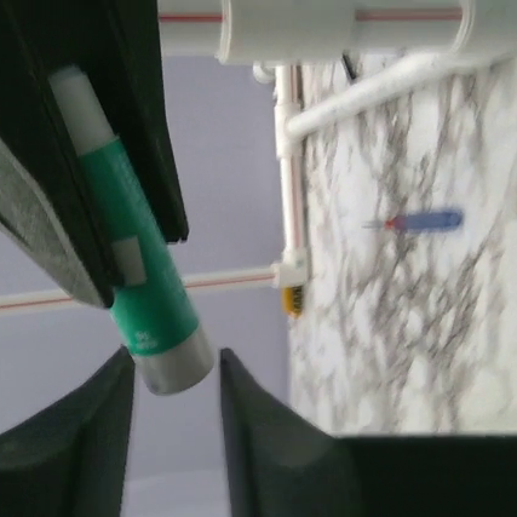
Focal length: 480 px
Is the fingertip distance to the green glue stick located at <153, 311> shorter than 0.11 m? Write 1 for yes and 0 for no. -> 1
